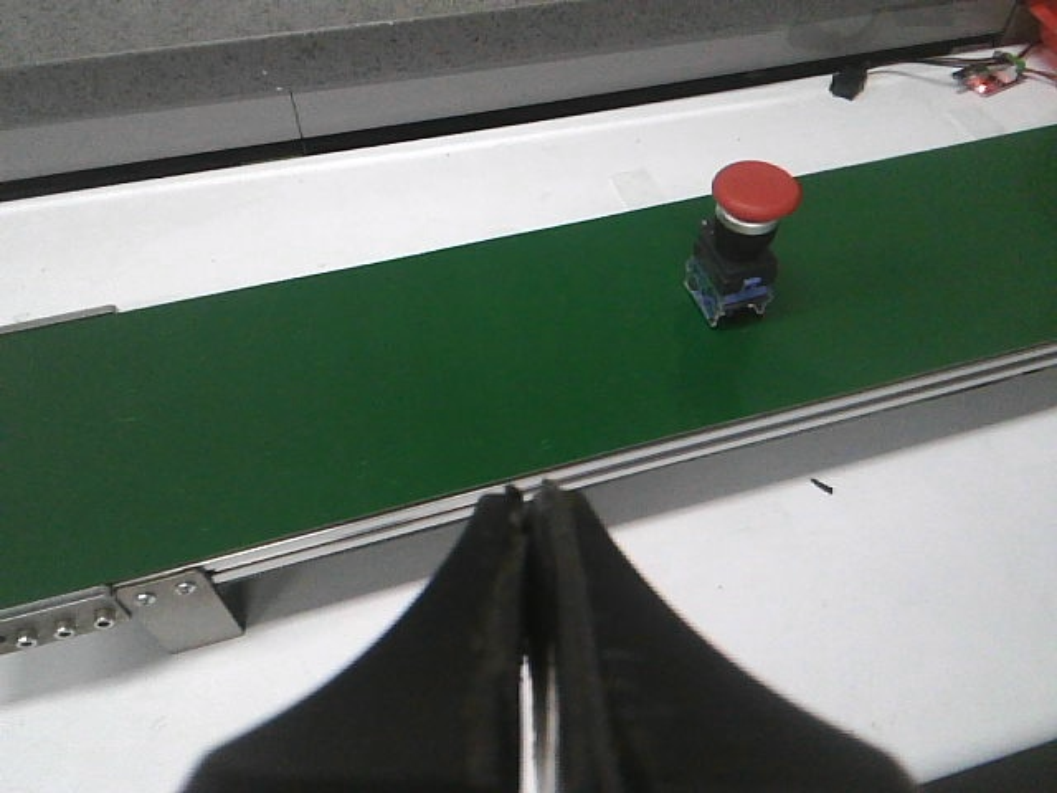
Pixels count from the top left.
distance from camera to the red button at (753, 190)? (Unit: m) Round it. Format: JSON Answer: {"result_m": 0.35}
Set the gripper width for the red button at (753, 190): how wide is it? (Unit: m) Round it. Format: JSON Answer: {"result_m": 0.04}
